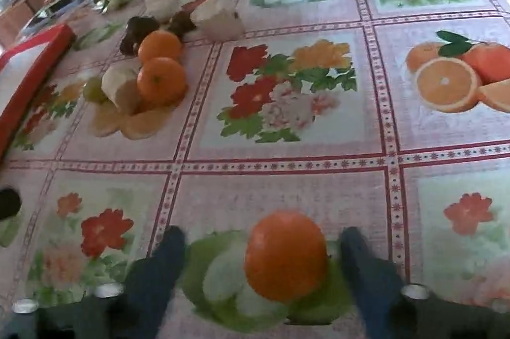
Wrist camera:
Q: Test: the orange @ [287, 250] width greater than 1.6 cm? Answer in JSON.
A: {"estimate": true}
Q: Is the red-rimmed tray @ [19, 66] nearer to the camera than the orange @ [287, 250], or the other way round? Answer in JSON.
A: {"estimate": "orange"}
